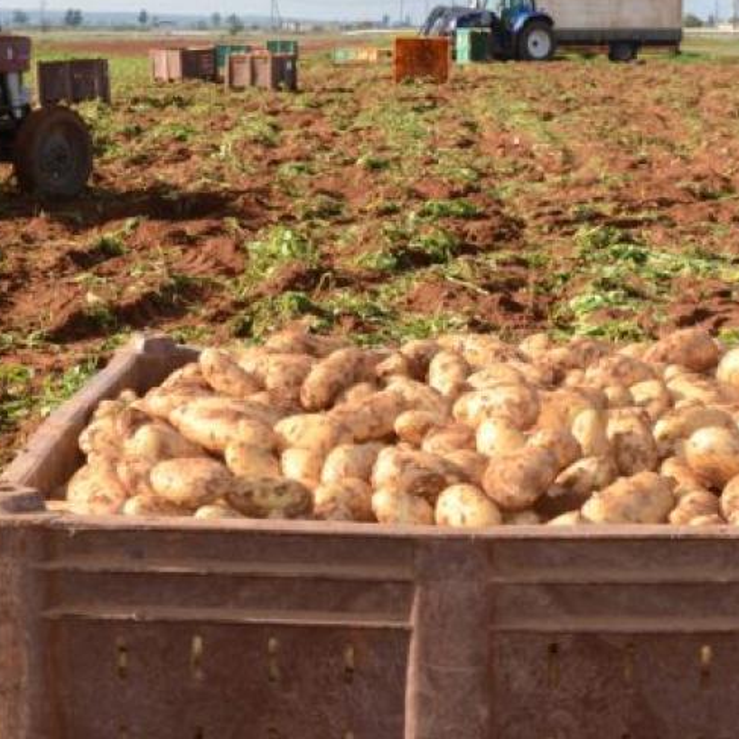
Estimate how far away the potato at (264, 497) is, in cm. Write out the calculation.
Edges: (226, 496), (313, 498)
Physical size ≈ 16.4 cm
Size in the image = √((313 - 226)² + (498 - 496)²) = 87 px
Focal length ≈ 1740 px
Depth = focal length · physical size / size in the image = 1740 · 16.4 / 87 = 328.0 cm
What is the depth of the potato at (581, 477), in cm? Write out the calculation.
Edges: (546, 495), (613, 462)
Physical size ≈ 14.4 cm
Size in the image = √((613 - 546)² + (495 - 462)²) = 75 px
Depth = focal length · physical size / size in the image = 1740 · 14.4 / 75 = 334.1 cm
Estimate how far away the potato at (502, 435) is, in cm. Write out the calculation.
Edges: (474, 437), (524, 437)
Physical size ≈ 10.1 cm
Size in the image = 524 - 474 = 50 px
Depth = focal length · physical size / size in the image = 1740 · 10.1 / 50 = 351.5 cm
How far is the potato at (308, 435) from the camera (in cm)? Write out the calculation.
Edges: (277, 437), (351, 437)
Physical size ≈ 15.6 cm
Size in the image = 351 - 277 = 74 px
Depth = focal length · physical size / size in the image = 1740 · 15.6 / 74 = 366.8 cm
